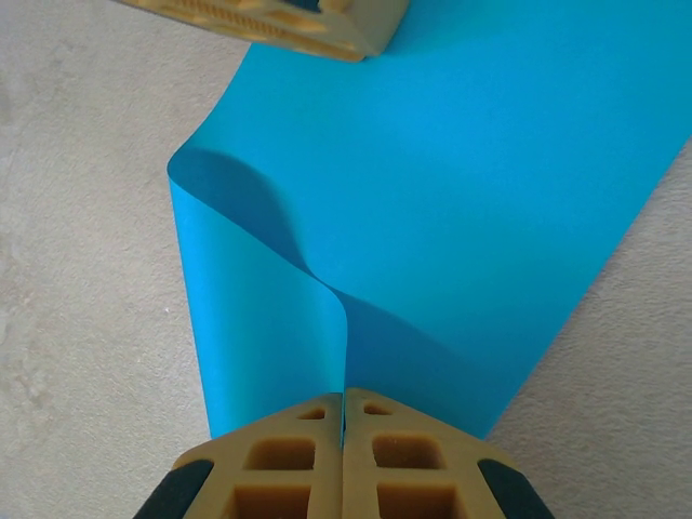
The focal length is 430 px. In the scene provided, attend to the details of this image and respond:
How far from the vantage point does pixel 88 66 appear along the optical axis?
13.4 cm

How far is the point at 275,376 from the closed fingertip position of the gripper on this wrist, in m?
0.02

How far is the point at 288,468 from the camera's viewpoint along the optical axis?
0.07m

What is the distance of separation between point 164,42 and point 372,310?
99mm

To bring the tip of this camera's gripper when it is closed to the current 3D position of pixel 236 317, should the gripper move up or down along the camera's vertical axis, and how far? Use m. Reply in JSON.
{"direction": "up", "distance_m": 0.019}

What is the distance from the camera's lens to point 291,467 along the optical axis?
7.3cm

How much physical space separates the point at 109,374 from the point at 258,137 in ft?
0.27

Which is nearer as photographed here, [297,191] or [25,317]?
[297,191]

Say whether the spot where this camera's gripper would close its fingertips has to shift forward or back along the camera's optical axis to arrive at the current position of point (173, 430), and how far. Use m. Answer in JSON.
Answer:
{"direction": "forward", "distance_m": 0.020}

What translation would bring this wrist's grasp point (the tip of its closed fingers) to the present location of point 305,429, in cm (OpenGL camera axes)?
(-0.7, 0.4, 2.1)

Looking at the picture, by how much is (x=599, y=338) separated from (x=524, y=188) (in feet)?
0.10

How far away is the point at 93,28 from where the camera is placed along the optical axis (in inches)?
5.27

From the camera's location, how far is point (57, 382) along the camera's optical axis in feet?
0.43

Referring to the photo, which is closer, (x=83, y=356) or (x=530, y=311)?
(x=530, y=311)

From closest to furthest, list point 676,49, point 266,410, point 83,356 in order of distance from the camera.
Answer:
point 676,49
point 266,410
point 83,356

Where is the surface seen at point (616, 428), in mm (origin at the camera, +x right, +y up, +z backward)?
(51, -32, -78)

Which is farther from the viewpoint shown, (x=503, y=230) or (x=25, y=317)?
(x=25, y=317)

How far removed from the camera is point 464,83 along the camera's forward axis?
0.09 meters

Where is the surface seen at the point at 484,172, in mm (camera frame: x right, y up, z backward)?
(29, 17, -86)

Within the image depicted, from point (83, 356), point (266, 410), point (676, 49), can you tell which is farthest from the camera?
point (83, 356)

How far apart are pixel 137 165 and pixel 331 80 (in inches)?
2.52

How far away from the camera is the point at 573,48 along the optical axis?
81mm

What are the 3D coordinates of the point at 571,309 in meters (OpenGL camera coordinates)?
(0.044, -0.010, -0.081)

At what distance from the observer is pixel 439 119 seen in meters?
0.09

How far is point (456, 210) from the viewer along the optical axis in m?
0.09

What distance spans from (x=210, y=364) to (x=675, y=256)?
0.10 m

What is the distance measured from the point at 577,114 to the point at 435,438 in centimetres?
6.5
